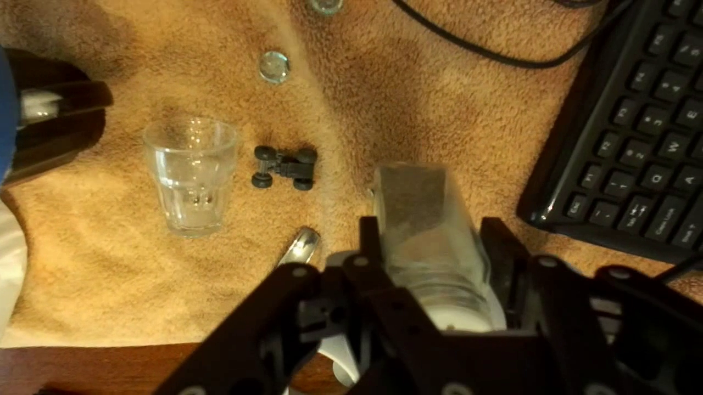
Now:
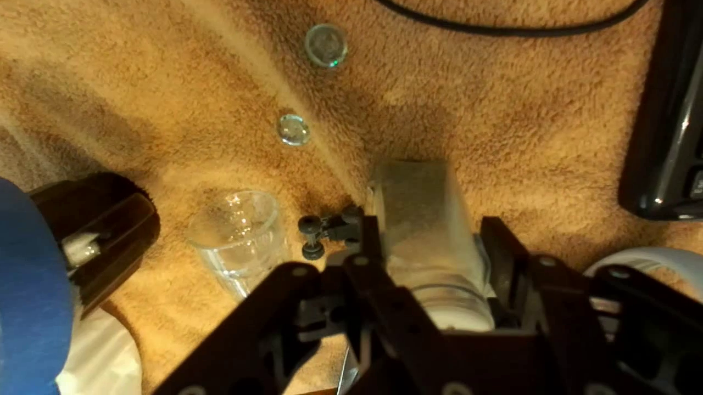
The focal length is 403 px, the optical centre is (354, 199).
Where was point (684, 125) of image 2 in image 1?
[574, 159]
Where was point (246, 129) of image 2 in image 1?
[228, 57]
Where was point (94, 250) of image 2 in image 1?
[50, 112]
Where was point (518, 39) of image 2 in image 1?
[477, 55]
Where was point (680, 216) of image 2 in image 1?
[557, 233]
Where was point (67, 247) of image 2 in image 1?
[25, 98]
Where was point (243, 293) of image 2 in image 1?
[178, 209]
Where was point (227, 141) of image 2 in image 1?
[207, 63]
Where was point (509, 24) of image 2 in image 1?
[475, 41]
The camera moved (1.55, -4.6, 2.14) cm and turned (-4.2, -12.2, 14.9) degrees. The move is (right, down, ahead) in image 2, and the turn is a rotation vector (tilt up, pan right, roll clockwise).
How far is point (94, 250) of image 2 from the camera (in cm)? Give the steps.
Match in image 1: (50, 112)
Lens distortion: small
Corrected for the turn = (50, 112) rotated by (4.2, 12.2, -14.9) degrees = (151, 156)
Disparity in y = 156 − 250 = -94 px
Pixels from centre = 156 − 199 = -43 px
Depth = (focal length × move down − pixels from centre × move ahead) ÷ disparity = (403 × (-4.6) − (-43) × 2.14) ÷ (-94) = (-1853.8 − (-92.02)) ÷ (-94) = -1761.78 ÷ (-94) = 18.7 cm
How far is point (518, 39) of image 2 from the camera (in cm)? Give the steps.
Match in image 1: (477, 55)
Lens distortion: small
Corrected for the turn = (477, 55) rotated by (4.2, 12.2, -14.9) degrees = (532, -35)
Disparity in y = -35 − 39 = -74 px
Pixels from centre = -35 − 199 = -234 px
Depth = (focal length × move down − pixels from centre × move ahead) ÷ disparity = (403 × (-4.6) − (-234) × 2.14) ÷ (-74) = (-1853.8 − (-500.76)) ÷ (-74) = -1353.04 ÷ (-74) = 18.3 cm
